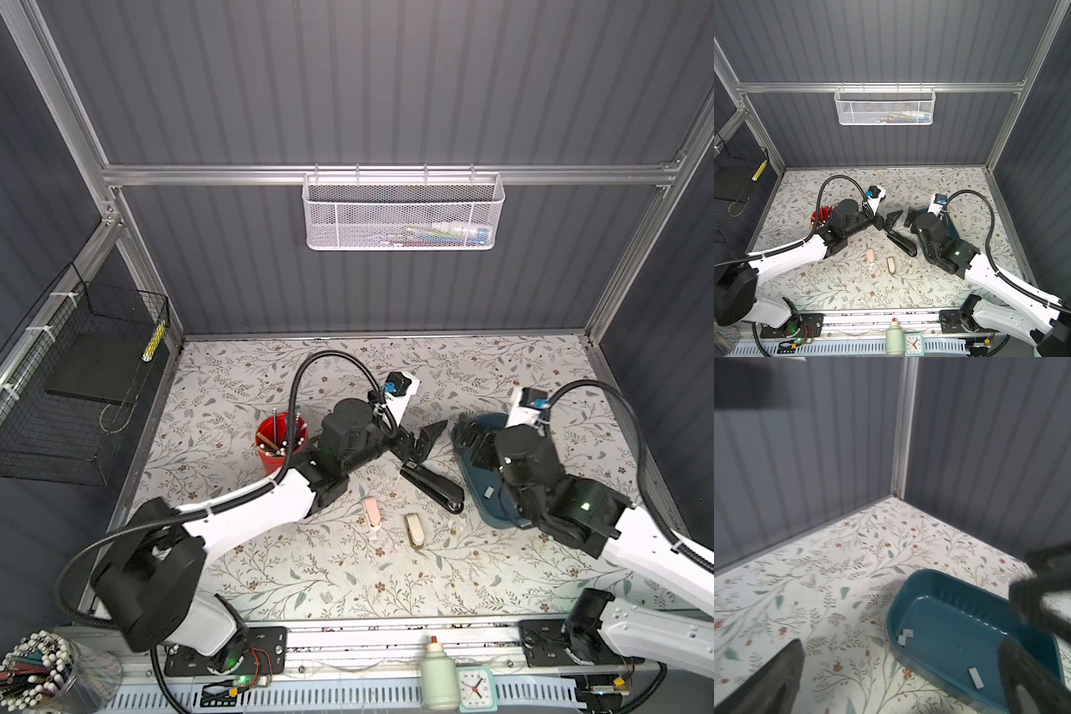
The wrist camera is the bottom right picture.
- lateral correction for the blue tray at 923,578: 48 millimeters right
- the blue tray at 923,578 forward offset from the jaw tips along the tool axis: 249 millimeters
